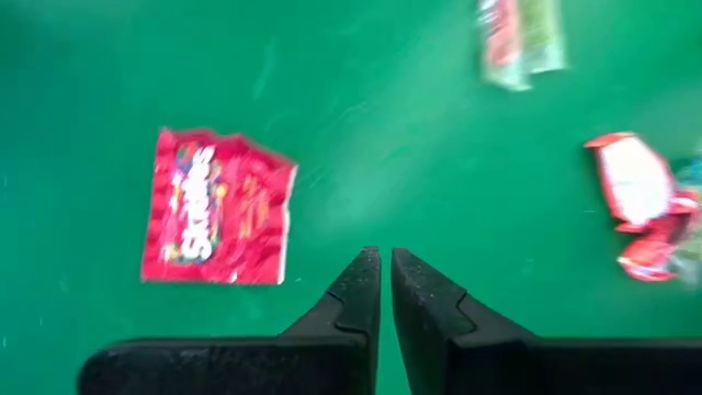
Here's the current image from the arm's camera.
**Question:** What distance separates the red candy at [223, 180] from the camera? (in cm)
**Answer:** about 19.6 centimeters

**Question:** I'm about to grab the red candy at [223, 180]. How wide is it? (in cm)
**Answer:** about 7.3 centimeters

